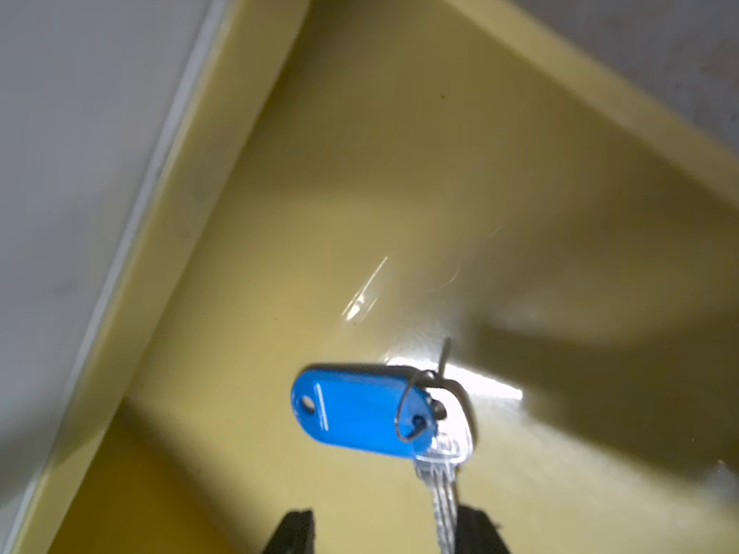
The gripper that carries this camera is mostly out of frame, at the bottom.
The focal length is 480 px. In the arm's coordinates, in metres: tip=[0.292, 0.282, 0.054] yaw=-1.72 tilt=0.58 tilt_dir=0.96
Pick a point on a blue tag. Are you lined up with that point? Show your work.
Blue tag: pixel (346, 399)
Going straight down, the gripper lands at: (446, 440)
Error right in the image: about -0.028 m
Error up in the image: about 0.006 m
Image right, in the arm's axes = (cos(yaw), sin(yaw)) = (cos(-1.72), sin(-1.72)) = (-0.149, -0.989)
Image up, in the arm's axes = (-sin(yaw), cos(yaw)) = (0.989, -0.149)
Move = error right * image right + error up * image up = -0.028 * (-0.149, -0.989) + 0.006 * (0.989, -0.149) = (0.010, 0.027) m
New position = tip + move = (0.292, 0.282) + (0.010, 0.027) = (0.302, 0.309) m
Length of the move = sqrt(0.010^2 + 0.027^2) = 0.029 m
Lined up (within 0.02 m)? 0.029 >= 0.02, so no
